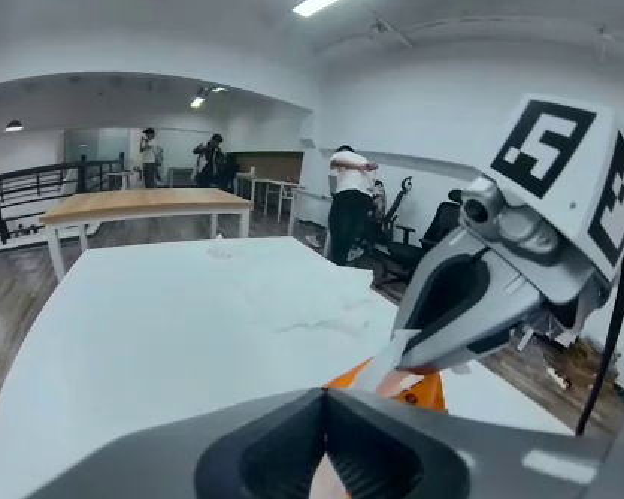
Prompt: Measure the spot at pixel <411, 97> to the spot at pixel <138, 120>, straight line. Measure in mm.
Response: Estimated: 5016 mm.

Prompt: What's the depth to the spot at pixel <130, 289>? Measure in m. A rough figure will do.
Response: Its depth is about 0.32 m.

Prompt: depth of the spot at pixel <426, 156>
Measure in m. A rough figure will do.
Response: The camera is 2.32 m from the spot at pixel <426, 156>.

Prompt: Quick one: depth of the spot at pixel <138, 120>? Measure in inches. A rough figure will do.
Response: Depth: 149 in.

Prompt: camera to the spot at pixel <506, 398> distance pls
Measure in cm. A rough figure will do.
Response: Approximately 19 cm.

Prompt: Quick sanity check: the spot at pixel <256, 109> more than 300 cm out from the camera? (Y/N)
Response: Y.

